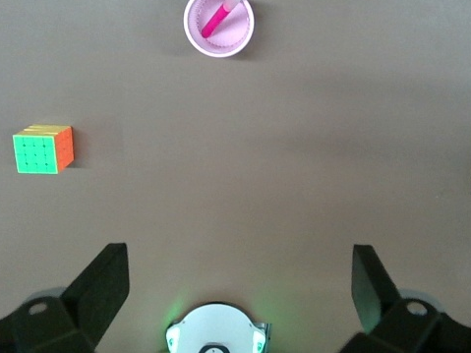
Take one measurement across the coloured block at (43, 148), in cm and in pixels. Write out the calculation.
Actual size ≈ 7.5 cm
Edge pixels: (43, 125), (43, 173)
Apparent size = 173 - 125 = 48 px
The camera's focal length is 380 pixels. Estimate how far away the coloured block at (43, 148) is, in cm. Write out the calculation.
Distance from the camera = focal length × actual size / apparent size = 380 × 7.5 / 48 = 59.4 cm
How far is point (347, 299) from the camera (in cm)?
73.2
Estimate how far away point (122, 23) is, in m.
0.575
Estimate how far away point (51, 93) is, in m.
0.596
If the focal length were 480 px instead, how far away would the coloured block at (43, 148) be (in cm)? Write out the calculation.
Distance from the camera = focal length × actual size / apparent size = 480 × 7.5 / 48 = 75.0 cm
